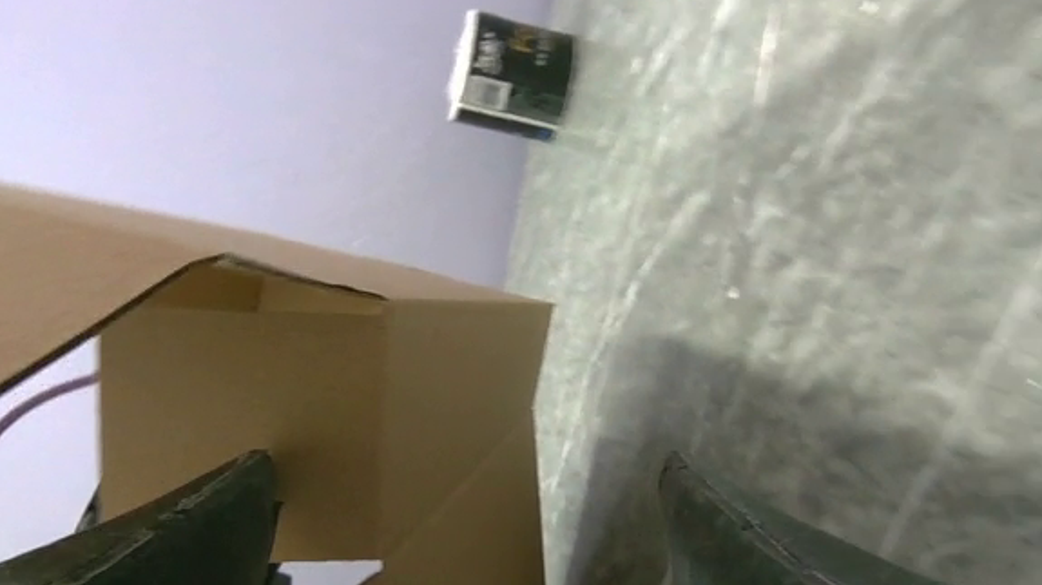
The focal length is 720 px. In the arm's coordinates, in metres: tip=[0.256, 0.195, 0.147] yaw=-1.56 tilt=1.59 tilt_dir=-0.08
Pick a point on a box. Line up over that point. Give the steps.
Box: at (366, 450)
Spot straight below the gripper: (1013, 562)
Gap right in the picture ≈ -0.019 m
Gap up in the picture ≈ 0.016 m
Picture right, in the arm's axes = (cos(yaw), sin(yaw)) = (cos(-1.56), sin(-1.56)) = (0.011, -1.000)
Picture up, in the arm's axes = (-sin(yaw), cos(yaw)) = (1.000, 0.011)
Move = gap right × picture right + gap up × picture up = -0.019 × (0.011, -1.000) + 0.016 × (1.000, 0.011) = (0.016, 0.019) m
Target = tip + move = (0.256, 0.195) + (0.016, 0.019) = (0.272, 0.214) m
Distance to move = √(0.016² + 0.019²) = 0.025 m
Already lined up (within 0.02 m)? 0.025 ≥ 0.02, so no
